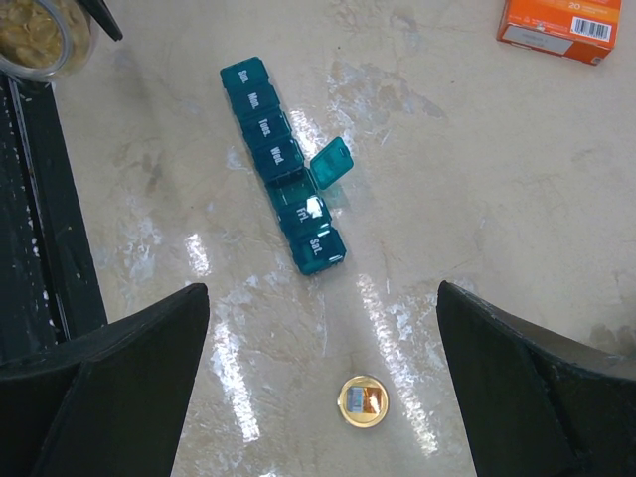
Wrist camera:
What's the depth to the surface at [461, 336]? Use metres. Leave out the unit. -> 0.121
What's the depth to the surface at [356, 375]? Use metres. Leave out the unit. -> 0.307
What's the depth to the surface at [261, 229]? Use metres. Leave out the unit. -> 0.336
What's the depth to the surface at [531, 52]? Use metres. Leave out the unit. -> 0.374
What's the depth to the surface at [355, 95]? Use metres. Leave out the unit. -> 0.365
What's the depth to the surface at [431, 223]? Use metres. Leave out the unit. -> 0.335
